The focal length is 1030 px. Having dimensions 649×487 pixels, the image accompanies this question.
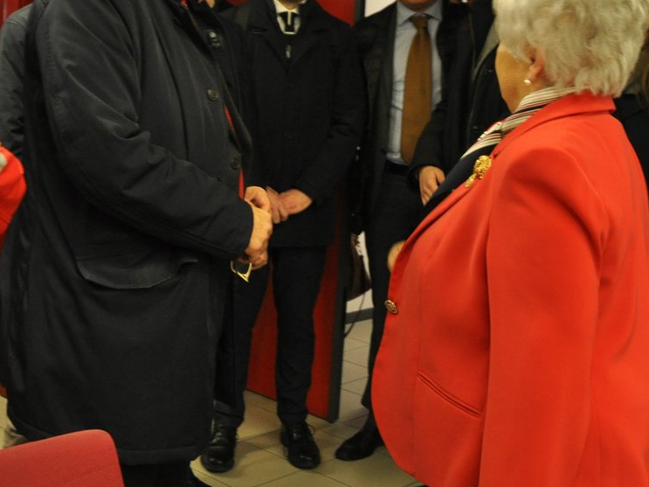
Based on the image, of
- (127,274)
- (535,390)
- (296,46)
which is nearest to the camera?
(535,390)

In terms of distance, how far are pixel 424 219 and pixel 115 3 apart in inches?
25.9

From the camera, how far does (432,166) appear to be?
11.2ft

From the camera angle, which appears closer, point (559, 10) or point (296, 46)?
point (559, 10)

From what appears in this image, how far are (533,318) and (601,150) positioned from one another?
29cm

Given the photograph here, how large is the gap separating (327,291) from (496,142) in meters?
2.37

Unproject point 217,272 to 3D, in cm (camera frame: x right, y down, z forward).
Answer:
(-21, 6, 198)

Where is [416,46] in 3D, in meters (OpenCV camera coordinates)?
(0.34, -0.72, 3.76)

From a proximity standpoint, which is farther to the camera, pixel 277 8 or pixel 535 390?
pixel 277 8

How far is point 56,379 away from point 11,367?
0.30 feet

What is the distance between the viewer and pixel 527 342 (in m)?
1.55

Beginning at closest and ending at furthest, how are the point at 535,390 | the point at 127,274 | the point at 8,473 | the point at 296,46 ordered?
the point at 8,473 → the point at 535,390 → the point at 127,274 → the point at 296,46

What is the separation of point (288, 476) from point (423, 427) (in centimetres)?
198

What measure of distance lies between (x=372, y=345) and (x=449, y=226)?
2349mm

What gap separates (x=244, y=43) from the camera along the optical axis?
362cm

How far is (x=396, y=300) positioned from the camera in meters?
1.84

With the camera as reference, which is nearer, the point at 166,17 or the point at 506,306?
the point at 506,306

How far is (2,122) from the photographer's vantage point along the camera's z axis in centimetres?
253

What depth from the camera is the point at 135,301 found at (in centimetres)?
185

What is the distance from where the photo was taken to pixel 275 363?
3957 millimetres

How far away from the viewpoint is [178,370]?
1.91 m

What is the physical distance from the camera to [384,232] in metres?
3.70

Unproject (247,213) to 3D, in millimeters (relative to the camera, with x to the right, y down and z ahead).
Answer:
(-141, -55, 1871)
